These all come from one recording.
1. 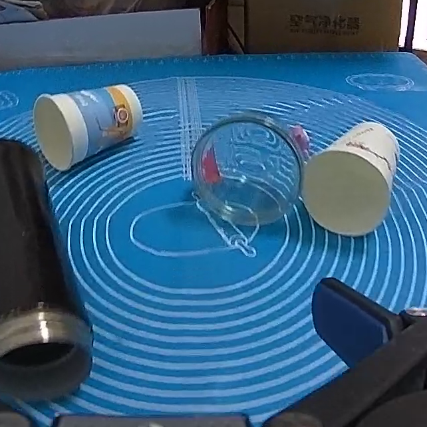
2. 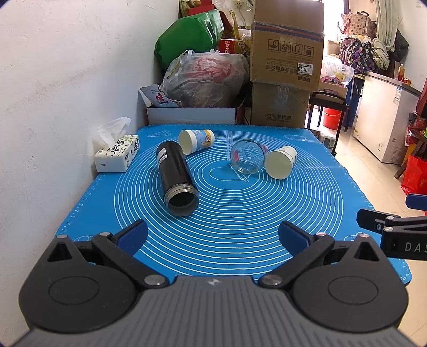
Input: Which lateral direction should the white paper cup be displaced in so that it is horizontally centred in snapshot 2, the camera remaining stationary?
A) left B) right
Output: A
